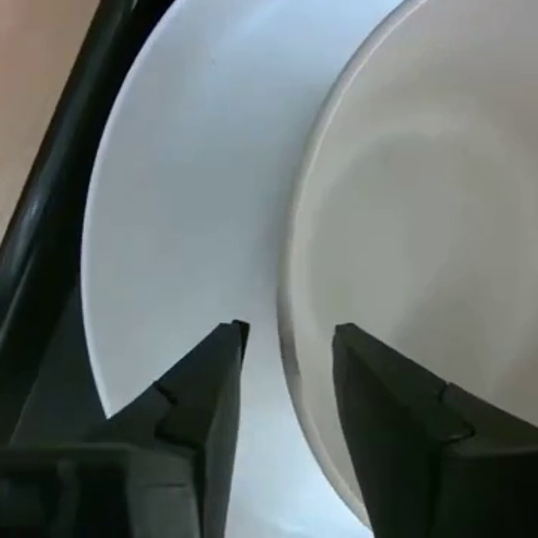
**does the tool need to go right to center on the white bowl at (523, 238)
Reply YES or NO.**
YES.

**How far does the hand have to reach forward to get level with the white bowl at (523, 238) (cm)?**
Roughly 8.0 cm.

